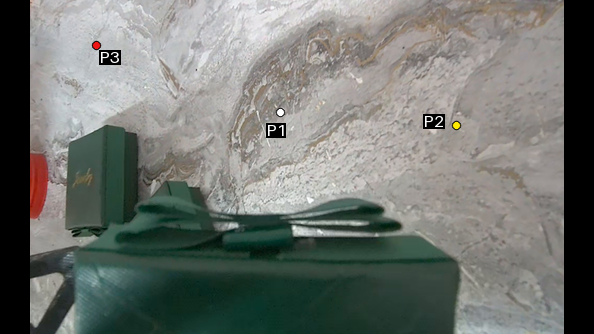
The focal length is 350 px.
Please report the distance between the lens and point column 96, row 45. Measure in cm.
41.5

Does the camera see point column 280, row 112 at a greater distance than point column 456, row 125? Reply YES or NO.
YES

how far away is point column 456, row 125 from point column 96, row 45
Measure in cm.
42.5

